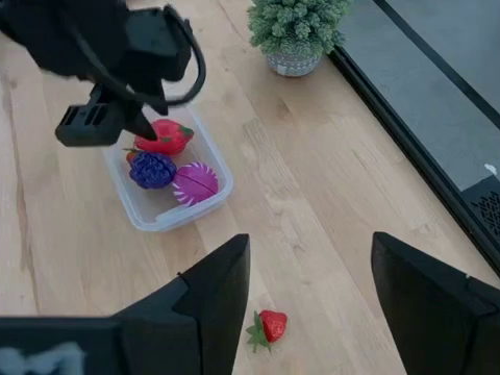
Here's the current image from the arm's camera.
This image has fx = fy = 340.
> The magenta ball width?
Approximately 52mm.
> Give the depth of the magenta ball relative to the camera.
Its depth is about 394mm.
